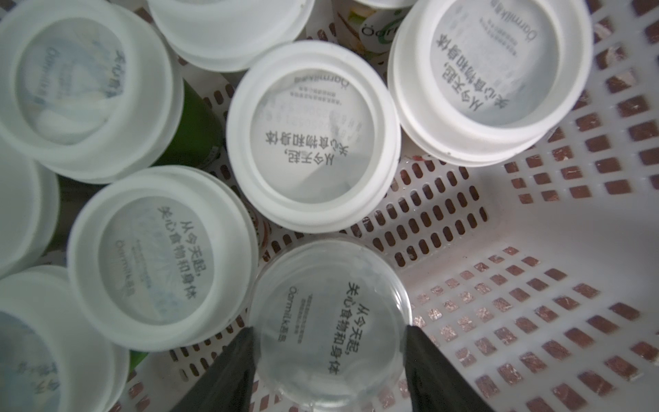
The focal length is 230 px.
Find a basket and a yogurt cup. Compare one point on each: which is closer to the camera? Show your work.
Basket: pixel (522, 245), depth ≈ 14.3 cm
Yogurt cup: pixel (488, 72), depth ≈ 9.6 cm
Compare the depths: 9.6 < 14.3
Closer: yogurt cup
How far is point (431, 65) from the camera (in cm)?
9.2
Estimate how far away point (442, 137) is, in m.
0.091
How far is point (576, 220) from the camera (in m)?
0.124
